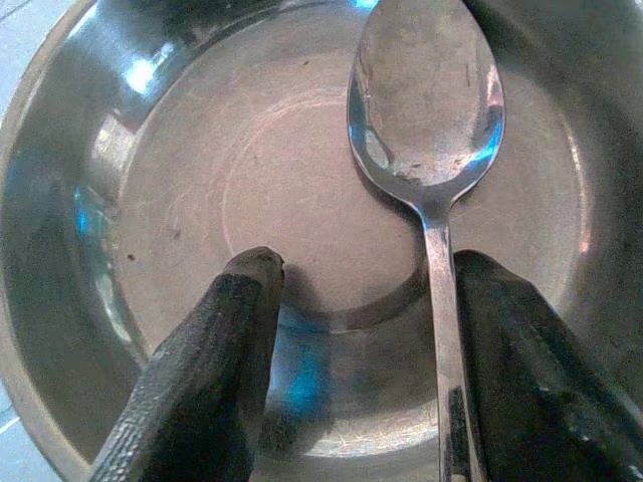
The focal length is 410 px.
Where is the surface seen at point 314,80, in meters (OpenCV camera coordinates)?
(-0.002, -0.048, 0.128)

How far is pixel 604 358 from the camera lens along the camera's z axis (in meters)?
0.093

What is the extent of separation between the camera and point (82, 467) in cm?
7.8

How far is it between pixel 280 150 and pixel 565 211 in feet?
0.271

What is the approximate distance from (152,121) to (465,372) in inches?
4.57

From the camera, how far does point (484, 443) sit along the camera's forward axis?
7.1 cm

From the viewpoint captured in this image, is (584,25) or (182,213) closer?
(584,25)

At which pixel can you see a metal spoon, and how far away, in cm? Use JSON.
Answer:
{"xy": [426, 111], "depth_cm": 10.3}

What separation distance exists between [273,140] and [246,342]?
7.4 centimetres

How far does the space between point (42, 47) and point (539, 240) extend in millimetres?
141

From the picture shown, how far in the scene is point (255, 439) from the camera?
0.236 ft

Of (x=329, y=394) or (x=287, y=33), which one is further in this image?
(x=287, y=33)

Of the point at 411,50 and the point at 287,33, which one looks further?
the point at 287,33

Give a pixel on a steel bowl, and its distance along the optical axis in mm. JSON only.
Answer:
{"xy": [120, 151], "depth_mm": 128}

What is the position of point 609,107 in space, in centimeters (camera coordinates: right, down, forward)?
(7.5, -3.3, 10.5)

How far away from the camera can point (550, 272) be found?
108 mm

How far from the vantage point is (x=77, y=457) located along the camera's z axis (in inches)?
3.10

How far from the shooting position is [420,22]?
10.1 cm

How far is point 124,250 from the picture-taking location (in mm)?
124
